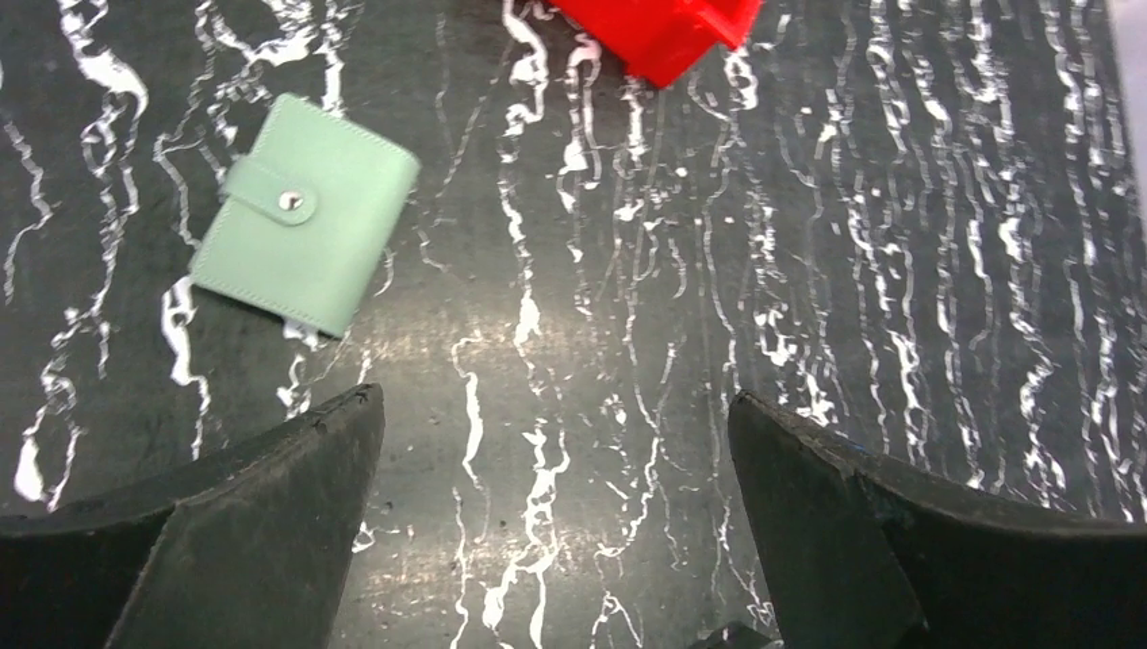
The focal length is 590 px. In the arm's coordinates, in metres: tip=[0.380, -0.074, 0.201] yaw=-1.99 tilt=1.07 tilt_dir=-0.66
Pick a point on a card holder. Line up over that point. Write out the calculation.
Card holder: pixel (317, 189)
Where the gripper would land: (423, 406)
Error right in the picture ≈ -0.060 m
Error up in the picture ≈ 0.106 m
Picture right, in the arm's axes = (cos(yaw), sin(yaw)) = (cos(-1.99), sin(-1.99)) = (-0.407, -0.913)
Picture up, in the arm's axes = (-sin(yaw), cos(yaw)) = (0.913, -0.407)
Move = error right * picture right + error up * picture up = -0.060 * (-0.407, -0.913) + 0.106 * (0.913, -0.407) = (0.121, 0.012) m
New position = tip + move = (0.380, -0.074) + (0.121, 0.012) = (0.501, -0.062) m
Length of the move = sqrt(0.121^2 + 0.012^2) = 0.122 m
Lined up to begin with (within 0.02 m)? 0.122 >= 0.02, so no
